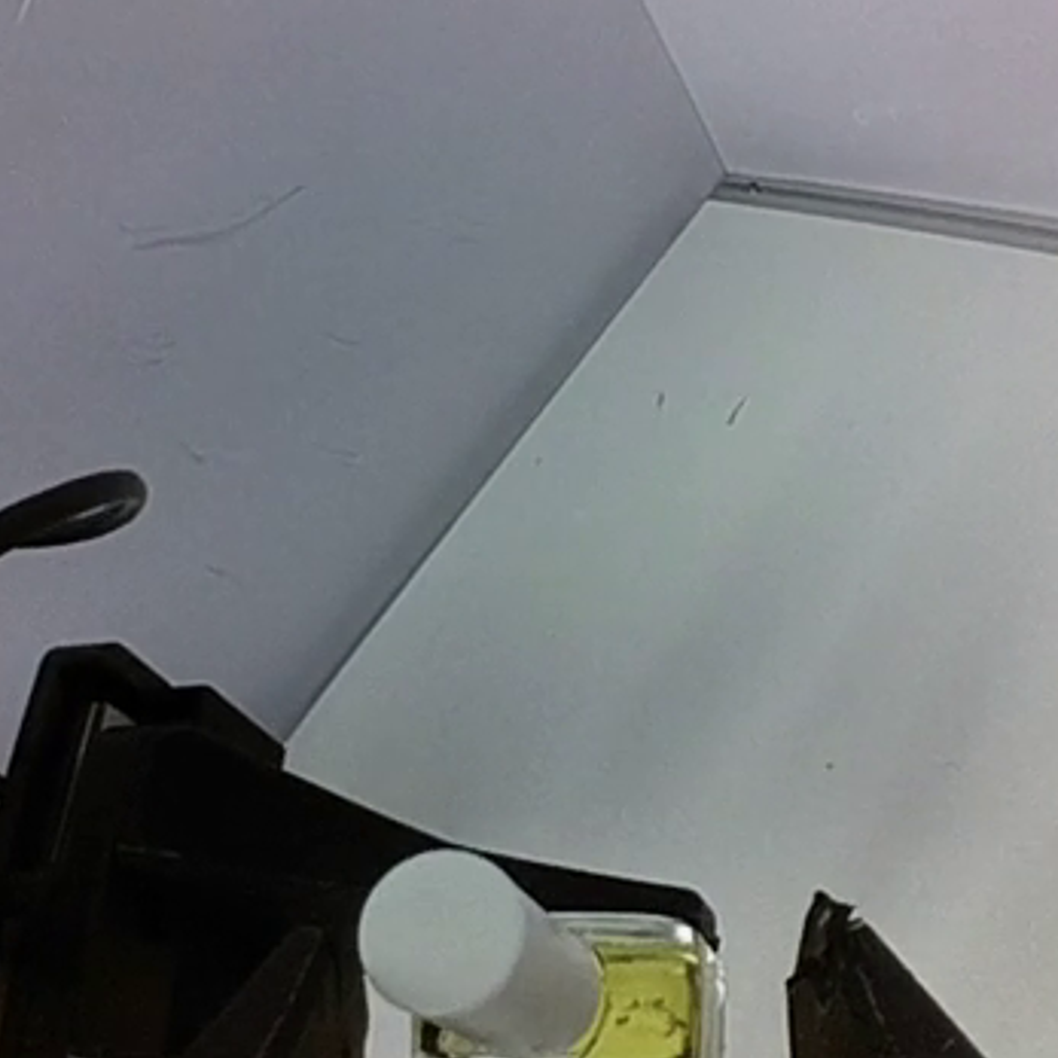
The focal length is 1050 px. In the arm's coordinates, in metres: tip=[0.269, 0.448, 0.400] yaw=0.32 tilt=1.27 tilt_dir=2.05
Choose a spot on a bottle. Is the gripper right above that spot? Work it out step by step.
Bottle: at (525, 995)
Going straight down, the gripper lands at: (604, 958)
Offset right in the picture ≈ -0.004 m
Offset up in the picture ≈ -0.006 m
Picture right, in the arm's axes = (cos(yaw), sin(yaw)) = (cos(0.32), sin(0.32)) = (0.949, 0.315)
Picture up, in the arm's axes = (-sin(yaw), cos(yaw)) = (-0.315, 0.949)
Move = offset right × picture right + offset up × picture up = -0.004 × (0.949, 0.315) + (-0.006) × (-0.315, 0.949) = (-0.002, -0.007) m
Goal = tip + move = (0.269, 0.448) + (-0.002, -0.007) = (0.267, 0.441) m
Length of the move = √((-0.002)² + (-0.007)²) = 0.007 m
Lined up (within 0.02 m)? 0.007 < 0.02, so yes
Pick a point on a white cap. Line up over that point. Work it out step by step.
White cap: at (458, 946)
Going straight down, the gripper lands at: (604, 958)
Offset right in the picture ≈ -0.005 m
Offset up in the picture ≈ -0.003 m
Picture right, in the arm's axes = (cos(yaw), sin(yaw)) = (cos(0.32), sin(0.32)) = (0.949, 0.315)
Picture up, in the arm's axes = (-sin(yaw), cos(yaw)) = (-0.315, 0.949)
Move = offset right × picture right + offset up × picture up = -0.005 × (0.949, 0.315) + (-0.003) × (-0.315, 0.949) = (-0.004, -0.004) m
Goal = tip + move = (0.269, 0.448) + (-0.004, -0.004) = (0.265, 0.444) m
Length of the move = √((-0.004)² + (-0.004)²) = 0.006 m
Lined up to begin with (within 0.02 m)? 0.006 < 0.02, so yes
